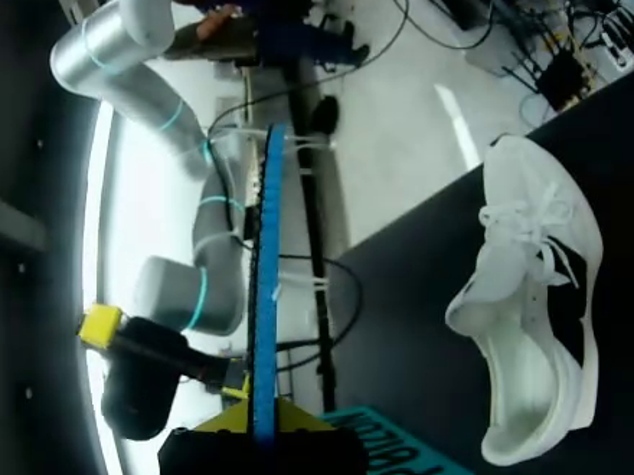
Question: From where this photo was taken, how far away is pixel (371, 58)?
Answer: 2.086 m

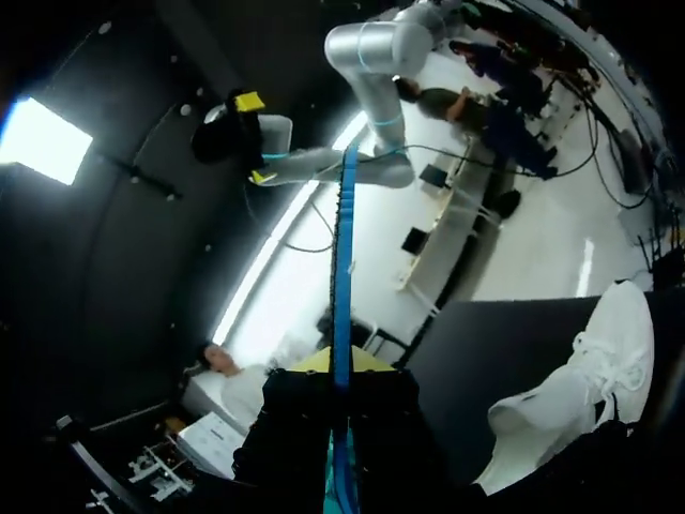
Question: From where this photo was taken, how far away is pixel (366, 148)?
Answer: 3.442 m

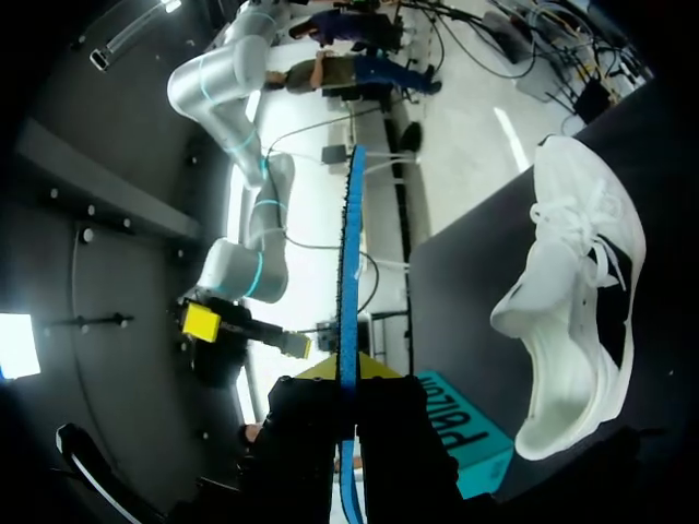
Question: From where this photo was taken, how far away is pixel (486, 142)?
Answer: 1.257 m

